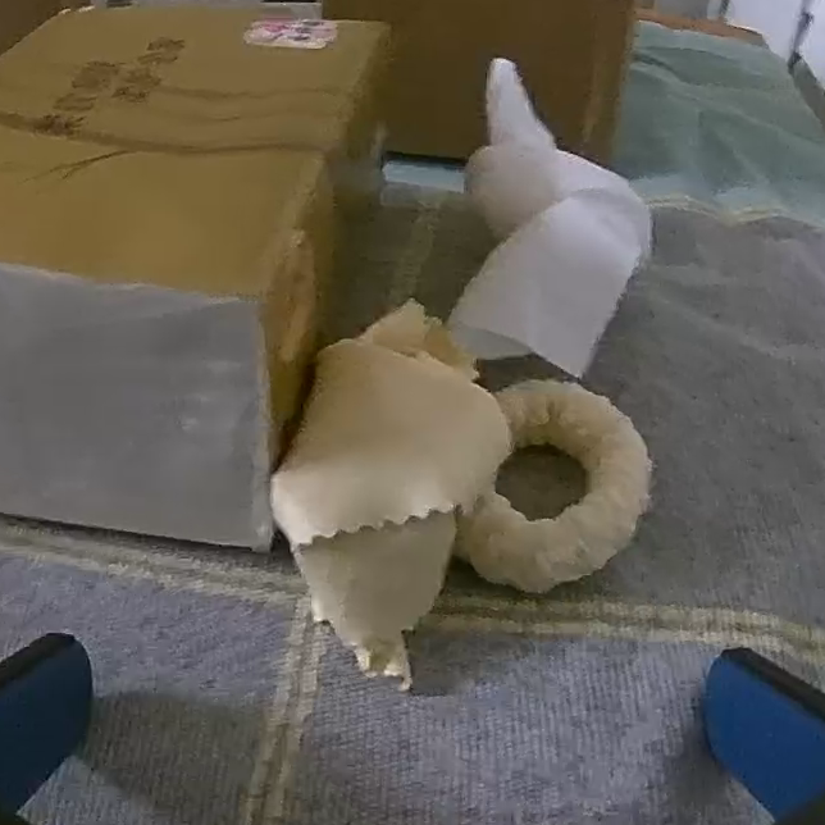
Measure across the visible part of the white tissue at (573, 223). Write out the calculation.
Physical size ≈ 4.1 cm
Edge pixels: (478, 205), (649, 238)
Size in the image = sqrt((649 - 478)^2 + (238 - 205)^2) = 174 px
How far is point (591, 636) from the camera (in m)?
0.17
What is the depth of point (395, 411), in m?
0.16
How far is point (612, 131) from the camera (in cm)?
27.9
